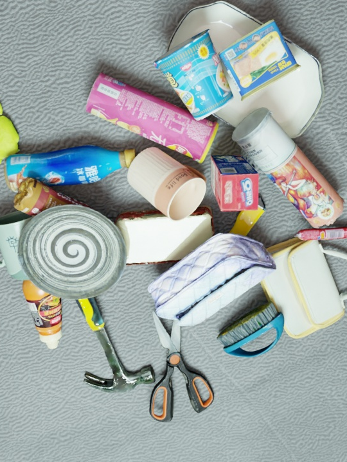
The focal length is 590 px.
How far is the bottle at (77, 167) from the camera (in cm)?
99.2
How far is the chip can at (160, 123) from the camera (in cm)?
96.5
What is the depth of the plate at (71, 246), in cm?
97.2
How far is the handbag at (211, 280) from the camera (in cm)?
98.0
